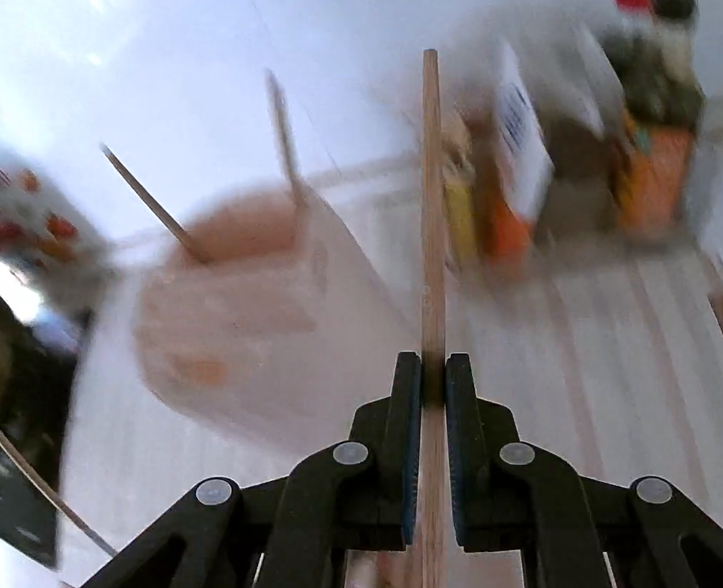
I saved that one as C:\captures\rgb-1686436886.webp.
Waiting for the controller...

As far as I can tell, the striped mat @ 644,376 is thirty-one centimetres from the camera.
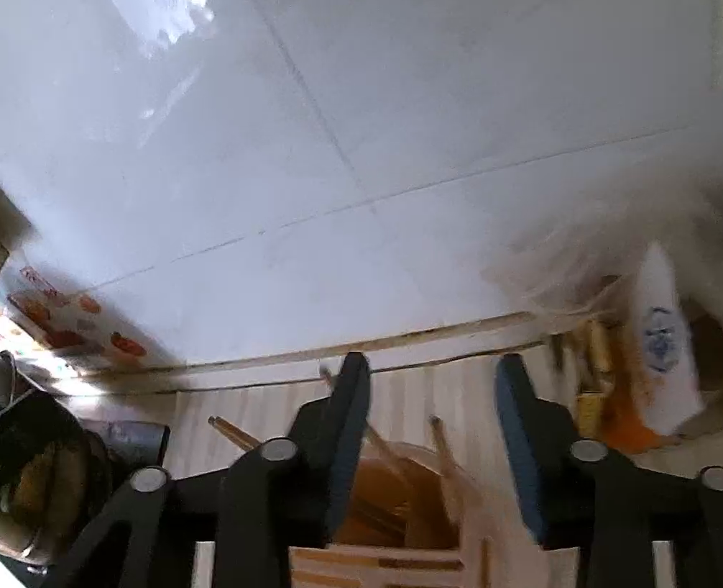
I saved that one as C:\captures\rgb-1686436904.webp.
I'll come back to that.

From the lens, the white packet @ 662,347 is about twenty-three centimetres away.
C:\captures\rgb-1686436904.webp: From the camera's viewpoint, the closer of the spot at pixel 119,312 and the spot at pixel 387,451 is the spot at pixel 387,451.
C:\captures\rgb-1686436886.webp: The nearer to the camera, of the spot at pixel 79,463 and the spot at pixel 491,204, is the spot at pixel 491,204.
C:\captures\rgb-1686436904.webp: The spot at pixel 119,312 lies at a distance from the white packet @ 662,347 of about fifty-seven centimetres.
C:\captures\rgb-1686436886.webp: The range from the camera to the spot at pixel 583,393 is thirty-two centimetres.
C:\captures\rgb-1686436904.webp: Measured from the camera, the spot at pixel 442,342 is forty-six centimetres away.
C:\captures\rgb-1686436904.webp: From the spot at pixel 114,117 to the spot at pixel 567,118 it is thirty-two centimetres.
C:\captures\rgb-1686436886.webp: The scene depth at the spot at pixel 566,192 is thirty centimetres.
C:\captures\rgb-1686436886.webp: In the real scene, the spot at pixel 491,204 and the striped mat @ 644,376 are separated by nineteen centimetres, point to point.
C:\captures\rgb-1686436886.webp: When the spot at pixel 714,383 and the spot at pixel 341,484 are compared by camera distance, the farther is the spot at pixel 714,383.
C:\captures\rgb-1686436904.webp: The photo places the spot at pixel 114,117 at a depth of twenty-eight centimetres.
